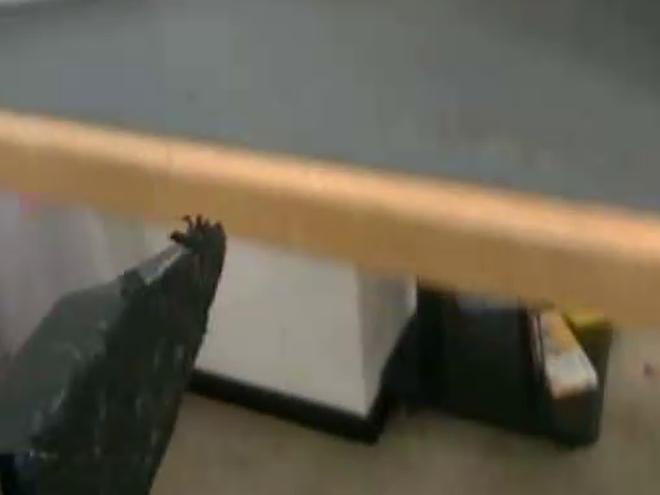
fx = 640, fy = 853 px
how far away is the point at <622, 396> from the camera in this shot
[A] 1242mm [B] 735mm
A
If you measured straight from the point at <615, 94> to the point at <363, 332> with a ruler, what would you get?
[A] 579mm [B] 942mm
B
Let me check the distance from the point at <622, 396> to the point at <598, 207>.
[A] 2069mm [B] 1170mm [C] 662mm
B
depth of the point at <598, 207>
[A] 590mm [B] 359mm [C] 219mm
C
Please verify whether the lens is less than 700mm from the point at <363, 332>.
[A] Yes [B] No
B
